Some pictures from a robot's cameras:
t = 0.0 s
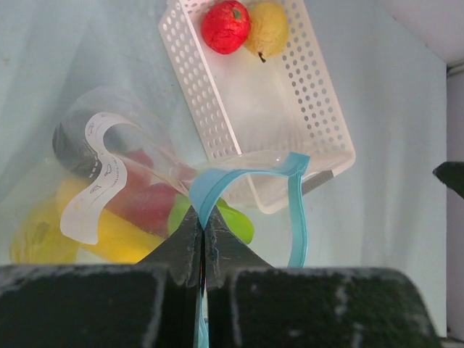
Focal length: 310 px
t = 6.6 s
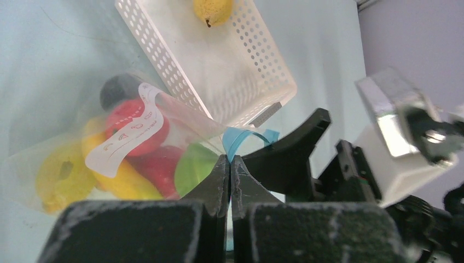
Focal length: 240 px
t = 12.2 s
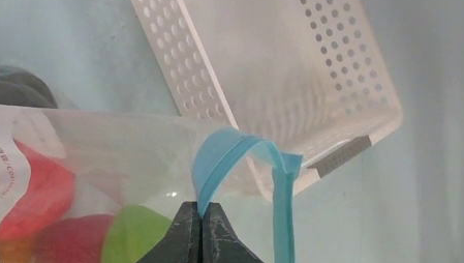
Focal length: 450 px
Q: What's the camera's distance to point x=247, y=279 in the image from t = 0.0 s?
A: 1.3 inches.
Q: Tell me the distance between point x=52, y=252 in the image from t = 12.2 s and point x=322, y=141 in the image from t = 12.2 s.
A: 12.5 inches.
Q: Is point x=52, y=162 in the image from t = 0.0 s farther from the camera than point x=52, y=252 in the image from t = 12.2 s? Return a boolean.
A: True
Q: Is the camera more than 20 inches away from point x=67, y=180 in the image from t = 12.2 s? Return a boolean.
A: False
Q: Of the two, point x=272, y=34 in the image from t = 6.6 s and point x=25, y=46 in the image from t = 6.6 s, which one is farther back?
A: Point x=272, y=34 in the image from t = 6.6 s.
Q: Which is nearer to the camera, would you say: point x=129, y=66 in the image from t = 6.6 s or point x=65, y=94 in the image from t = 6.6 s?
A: Point x=65, y=94 in the image from t = 6.6 s.
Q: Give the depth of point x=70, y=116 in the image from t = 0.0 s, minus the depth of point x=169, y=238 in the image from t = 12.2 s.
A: 9.0 inches.
